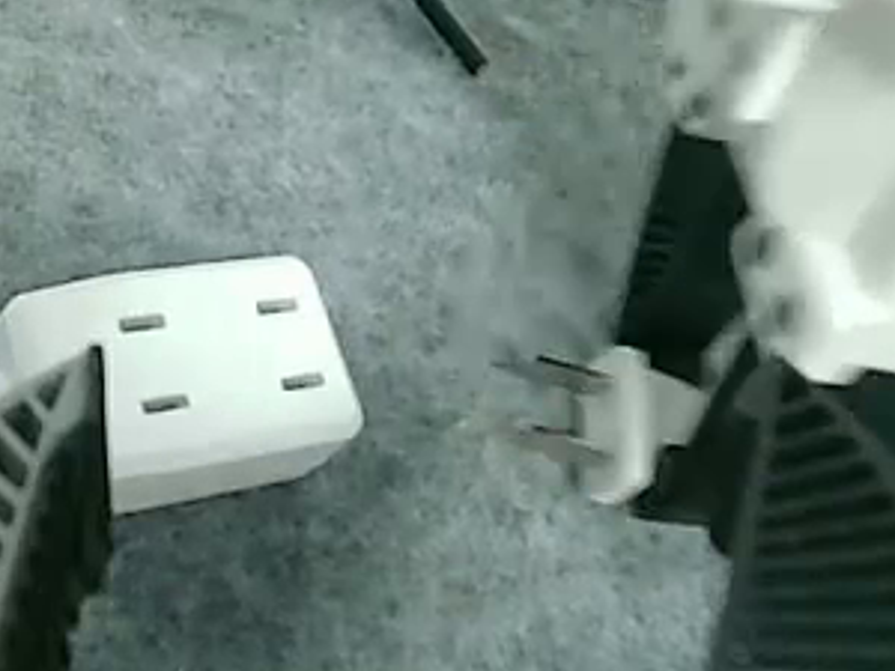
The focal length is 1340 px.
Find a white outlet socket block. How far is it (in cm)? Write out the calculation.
Pixel: (228, 377)
Edge pixels: (126, 272), (173, 503)
Size in pixels = √((173 − 126)² + (503 − 272)²) = 236 px
Real size ≈ 3.2 cm
Distance = focal length × real size / size in pixels = 1340 × 3.2 / 236 = 18.2 cm
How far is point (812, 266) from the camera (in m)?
0.152
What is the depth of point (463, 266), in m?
0.237
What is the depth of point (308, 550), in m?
0.197
